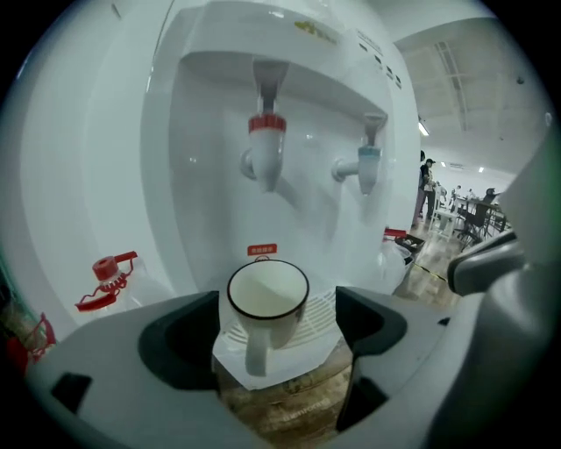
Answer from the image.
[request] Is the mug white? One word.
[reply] Yes
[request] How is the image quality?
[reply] The image is bright with strong fisheye distortion and dark corners.
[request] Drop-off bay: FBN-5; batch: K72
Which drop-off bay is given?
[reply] FBN-5
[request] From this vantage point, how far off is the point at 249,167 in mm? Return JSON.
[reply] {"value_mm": 108}
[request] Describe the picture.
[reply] A gripper's black-tipped fingers are around a white mug with a dark rim, below the taps of a white water dispenser, with a room and people in the background.
